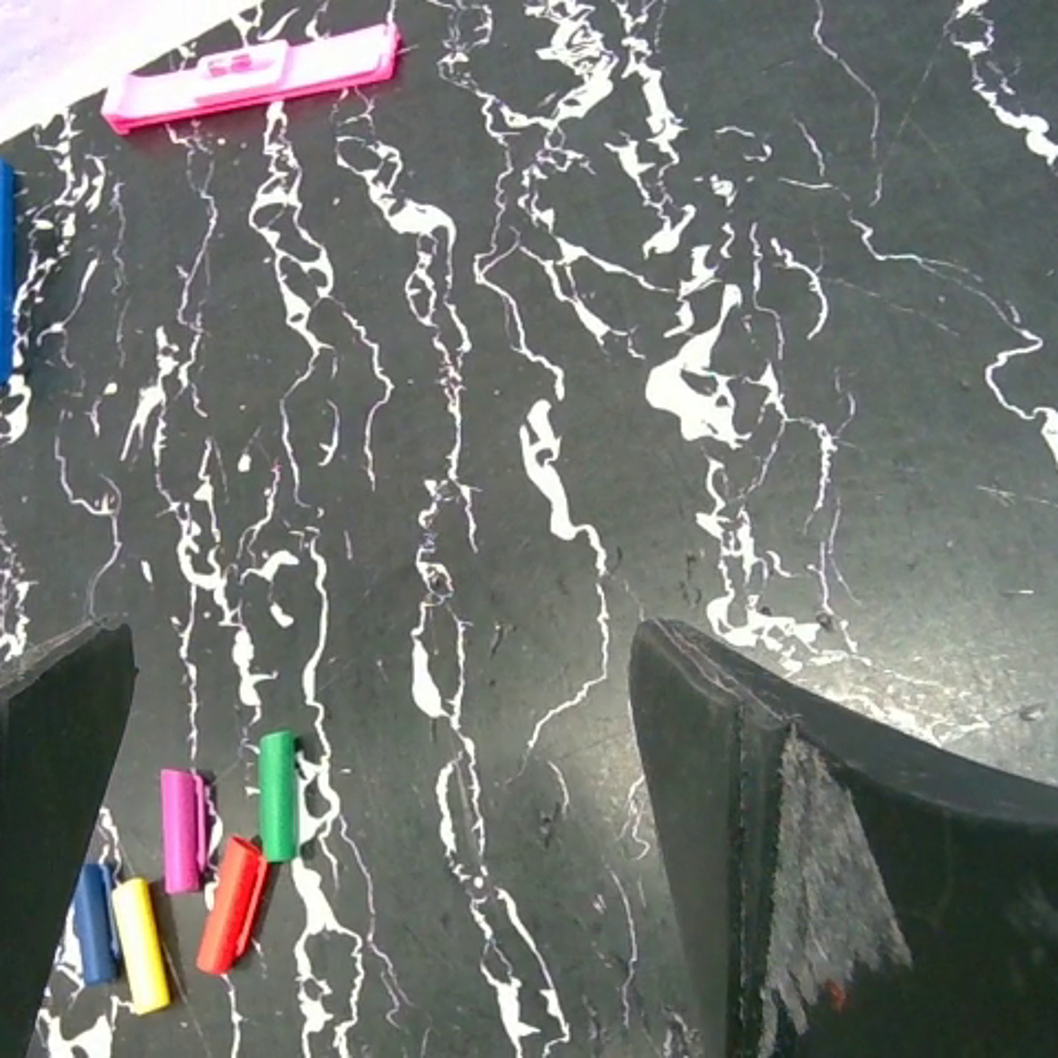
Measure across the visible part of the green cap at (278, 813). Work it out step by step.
True span ~ 4.2 cm
Opposite edges: (277, 732), (280, 862)
Span in the image = sqrt((280 - 277)**2 + (862 - 732)**2) = 130 px
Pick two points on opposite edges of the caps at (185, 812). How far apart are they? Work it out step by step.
True span ~ 4.1 cm
Opposite edges: (183, 769), (189, 892)
Span in the image = sqrt((189 - 183)**2 + (892 - 769)**2) = 123 px
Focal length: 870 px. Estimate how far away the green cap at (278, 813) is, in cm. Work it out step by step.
Depth = focal length * true span / span in the image = 870 * 4.2 / 130 = 28.1 cm
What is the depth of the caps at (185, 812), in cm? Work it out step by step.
Depth = focal length * true span / span in the image = 870 * 4.1 / 123 = 29.0 cm
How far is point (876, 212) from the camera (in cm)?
28.0
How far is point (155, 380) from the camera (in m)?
0.383
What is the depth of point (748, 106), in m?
0.310
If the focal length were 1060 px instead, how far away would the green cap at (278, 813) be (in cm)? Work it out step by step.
Depth = focal length * true span / span in the image = 1060 * 4.2 / 130 = 34.2 cm
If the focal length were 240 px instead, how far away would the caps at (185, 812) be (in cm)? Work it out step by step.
Depth = focal length * true span / span in the image = 240 * 4.1 / 123 = 8.0 cm
